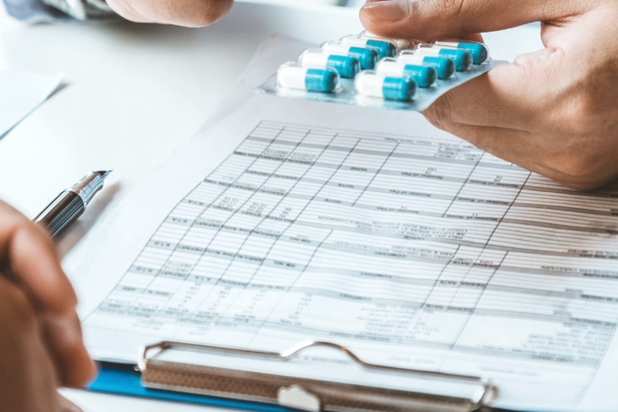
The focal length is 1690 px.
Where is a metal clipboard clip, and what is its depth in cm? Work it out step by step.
Pixel: (309, 387)
Endpoints: (138, 364), (490, 403)
Size in the image = √((490 − 138)² + (403 − 364)²) = 354 px
Real size ≈ 11.7 cm
Distance = focal length × real size / size in the image = 1690 × 11.7 / 354 = 55.9 cm
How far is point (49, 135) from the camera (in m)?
0.755
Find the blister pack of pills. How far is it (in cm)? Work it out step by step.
Pixel: (379, 73)
Endpoints: (258, 86), (500, 62)
Size in the image = √((500 − 258)² + (86 − 62)²) = 243 px
Real size ≈ 9.5 cm
Distance = focal length × real size / size in the image = 1690 × 9.5 / 243 = 66.1 cm
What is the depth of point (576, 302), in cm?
60.9
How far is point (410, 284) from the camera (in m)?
0.621
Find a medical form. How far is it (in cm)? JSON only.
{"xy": [410, 254], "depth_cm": 63.9}
